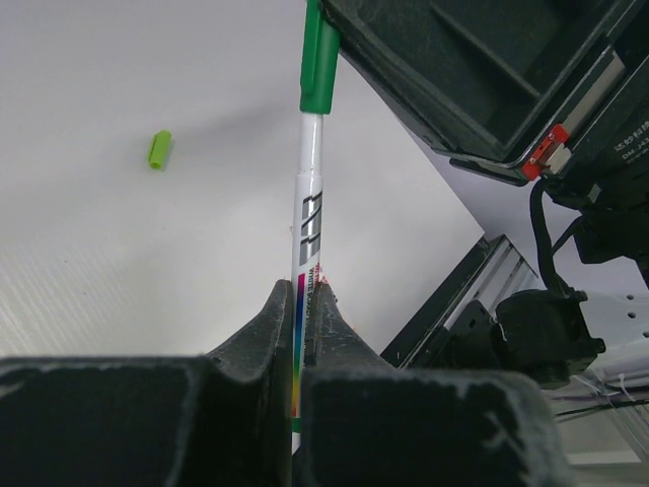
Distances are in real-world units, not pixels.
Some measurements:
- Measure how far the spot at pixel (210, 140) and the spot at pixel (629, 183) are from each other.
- 0.36 m.
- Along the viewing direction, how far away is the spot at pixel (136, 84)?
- 0.39 m.
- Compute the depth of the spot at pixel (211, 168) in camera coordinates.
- 0.40 m.
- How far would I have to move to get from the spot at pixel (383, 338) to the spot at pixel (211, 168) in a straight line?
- 0.25 m.
